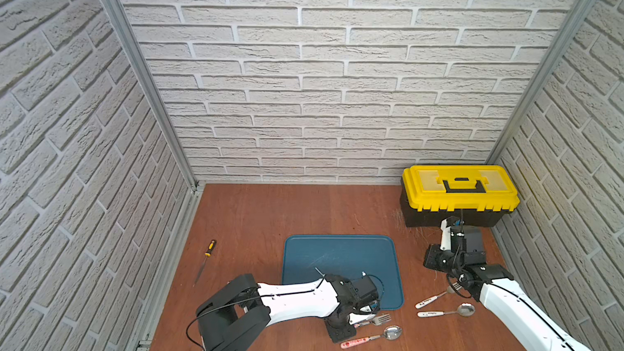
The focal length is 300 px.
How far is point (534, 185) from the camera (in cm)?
94.2
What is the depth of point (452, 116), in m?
1.03
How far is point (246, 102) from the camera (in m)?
0.99
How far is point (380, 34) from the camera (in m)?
0.83
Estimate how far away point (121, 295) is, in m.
0.83
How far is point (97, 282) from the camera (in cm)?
73.7
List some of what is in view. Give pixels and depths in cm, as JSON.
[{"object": "yellow black toolbox", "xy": [430, 195], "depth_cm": 97.2}, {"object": "yellow black handled file", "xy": [211, 246], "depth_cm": 103.1}, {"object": "white handled fork", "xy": [419, 305], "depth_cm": 90.2}]
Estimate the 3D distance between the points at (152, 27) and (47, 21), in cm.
27.6
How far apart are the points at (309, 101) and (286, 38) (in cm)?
20.4
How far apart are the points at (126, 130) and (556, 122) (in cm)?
122.1
